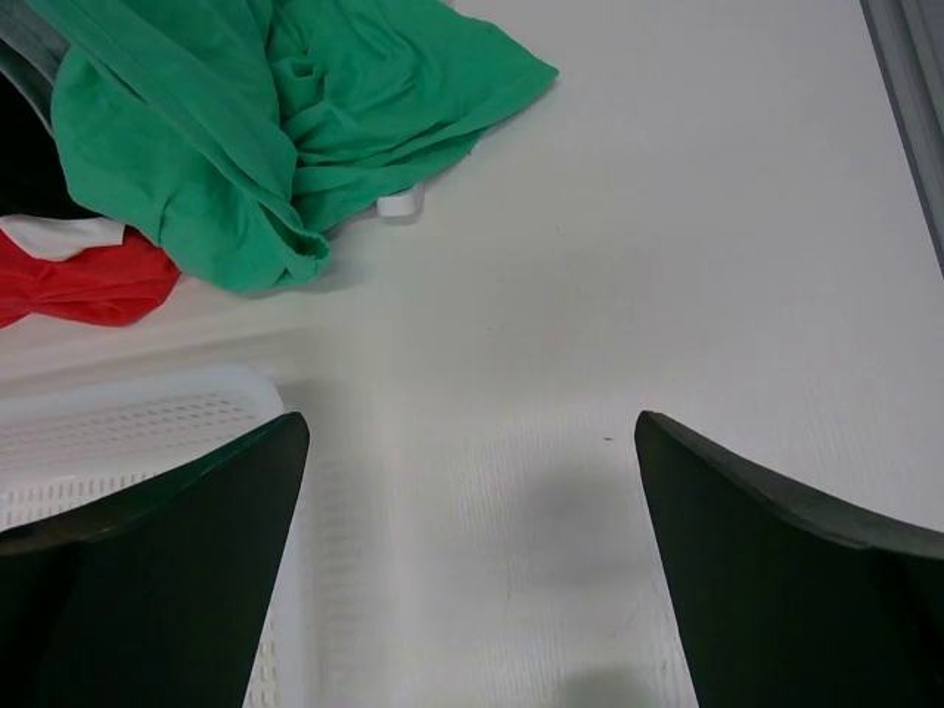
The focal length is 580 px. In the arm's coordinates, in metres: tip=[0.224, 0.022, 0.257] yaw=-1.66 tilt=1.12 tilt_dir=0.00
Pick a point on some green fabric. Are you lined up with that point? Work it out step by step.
Green fabric: pixel (227, 126)
Spot straight below the gripper: (544, 470)
Gap right in the picture ≈ -0.146 m
Gap up in the picture ≈ 0.172 m
Picture right, in the arm's axes = (cos(yaw), sin(yaw)) = (cos(-1.66), sin(-1.66)) = (-0.089, -0.996)
Picture up, in the arm's axes = (-sin(yaw), cos(yaw)) = (0.996, -0.089)
Move = gap right · picture right + gap up · picture up = -0.146 · (-0.089, -0.996) + 0.172 · (0.996, -0.089) = (0.184, 0.130) m
Goal = tip + move = (0.224, 0.022) + (0.184, 0.130) = (0.408, 0.152) m
Length of the move = √(0.184² + 0.130²) = 0.225 m
Lined up (within 0.02 m)? 0.225 ≥ 0.02, so no
